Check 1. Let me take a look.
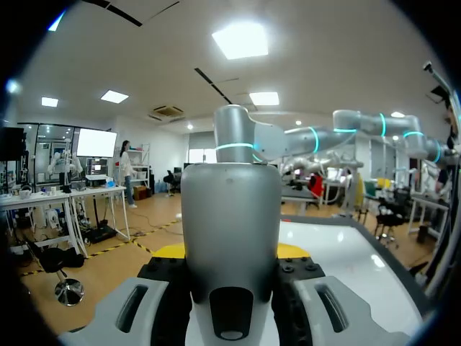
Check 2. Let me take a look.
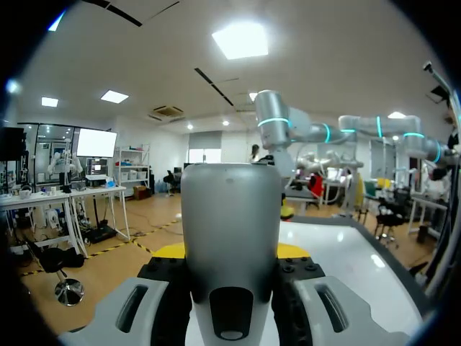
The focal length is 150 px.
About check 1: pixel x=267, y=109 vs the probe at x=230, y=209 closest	The probe at x=230, y=209.
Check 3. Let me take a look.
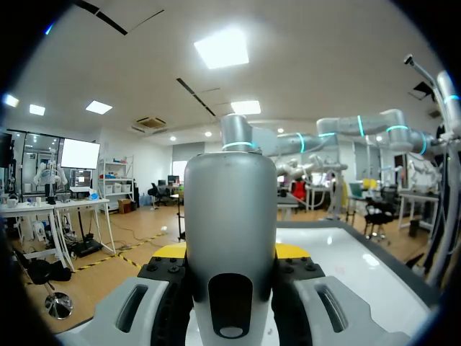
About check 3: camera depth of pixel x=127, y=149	409 cm.
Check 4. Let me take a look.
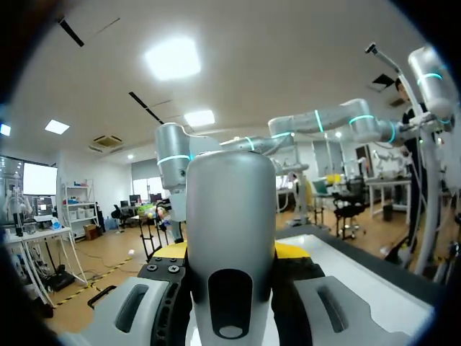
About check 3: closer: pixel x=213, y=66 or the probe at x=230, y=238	The probe at x=230, y=238.
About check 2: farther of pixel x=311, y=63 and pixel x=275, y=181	Pixel x=311, y=63.
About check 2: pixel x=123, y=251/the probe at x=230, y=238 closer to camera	The probe at x=230, y=238.
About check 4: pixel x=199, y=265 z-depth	7 cm.
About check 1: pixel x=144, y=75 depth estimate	187 cm.
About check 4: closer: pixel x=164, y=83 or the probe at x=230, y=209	The probe at x=230, y=209.
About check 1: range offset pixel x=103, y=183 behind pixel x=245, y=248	132 cm.
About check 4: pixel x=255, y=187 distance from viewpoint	7 cm.
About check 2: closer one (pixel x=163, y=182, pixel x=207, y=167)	Pixel x=207, y=167.
